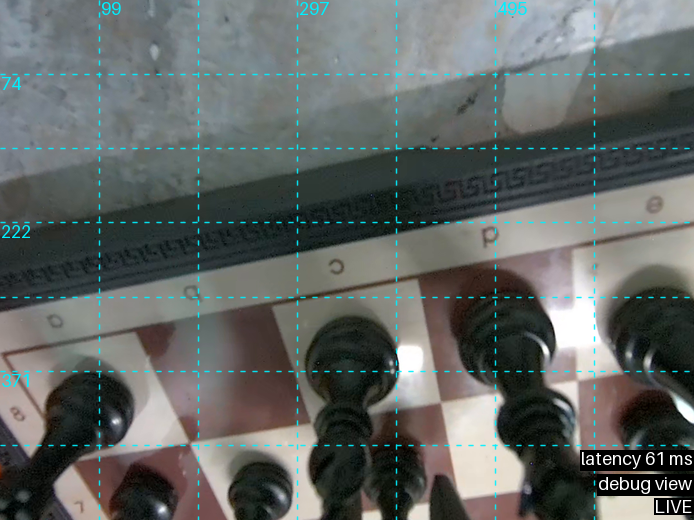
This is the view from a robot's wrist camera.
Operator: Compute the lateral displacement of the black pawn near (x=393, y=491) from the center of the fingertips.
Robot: The side offset from the fingertips to the black pawn near (x=393, y=491) works out to 0.1 cm right.
